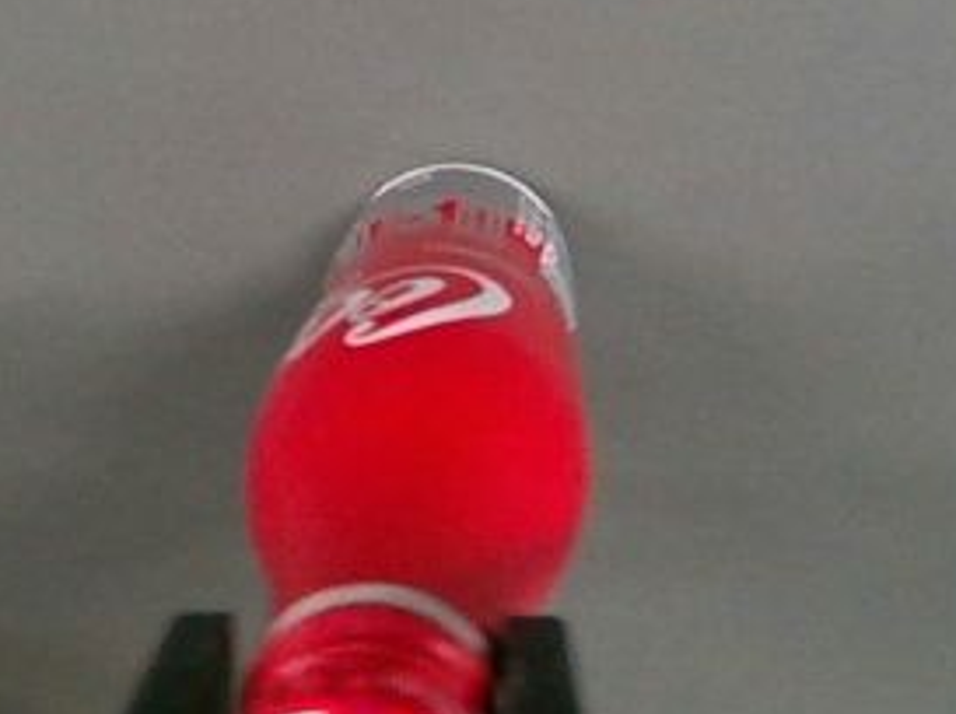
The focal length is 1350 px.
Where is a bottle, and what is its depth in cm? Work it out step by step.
Pixel: (418, 449)
Opposite edges: (254, 535), (569, 550)
Span in the image = √((569 - 254)² + (550 - 535)²) = 315 px
True span ≈ 4.1 cm
Depth = focal length · true span / span in the image = 1350 · 4.1 / 315 = 17.6 cm
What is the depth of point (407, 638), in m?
0.134
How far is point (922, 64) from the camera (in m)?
0.301
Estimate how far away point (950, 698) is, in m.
0.337
